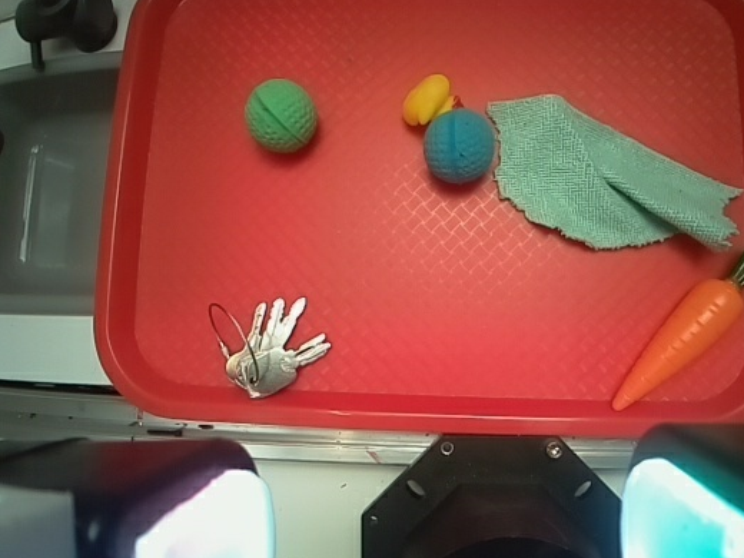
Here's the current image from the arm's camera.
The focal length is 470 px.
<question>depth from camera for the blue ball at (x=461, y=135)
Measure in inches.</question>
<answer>Looks like 10 in.</answer>
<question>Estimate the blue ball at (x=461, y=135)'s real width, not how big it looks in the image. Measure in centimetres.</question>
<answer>Roughly 4 cm.</answer>
